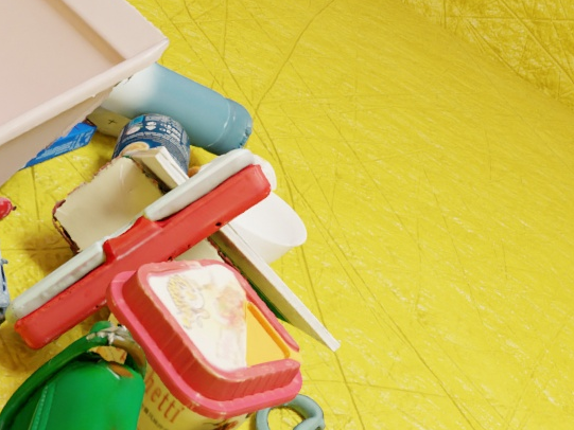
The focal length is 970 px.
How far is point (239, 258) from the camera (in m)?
0.80
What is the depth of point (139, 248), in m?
0.65
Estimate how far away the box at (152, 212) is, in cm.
75.3
